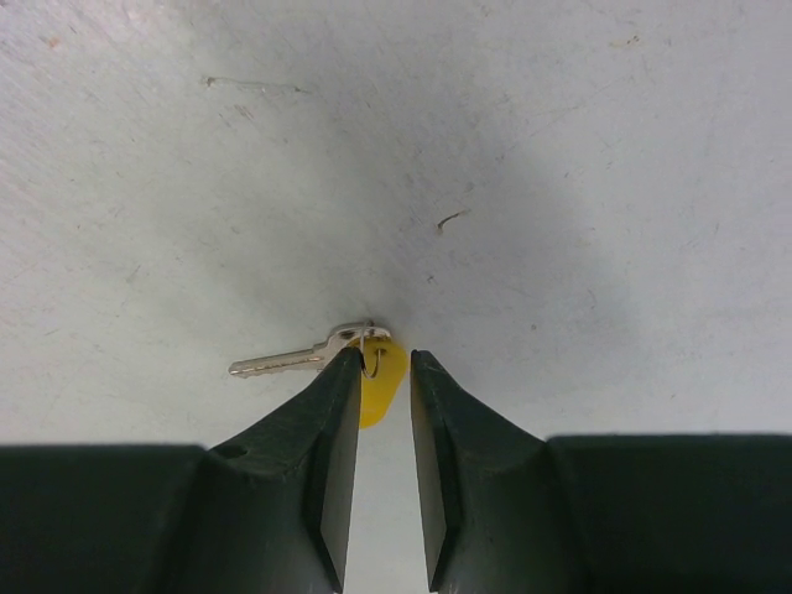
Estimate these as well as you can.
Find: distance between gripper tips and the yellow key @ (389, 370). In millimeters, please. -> 17
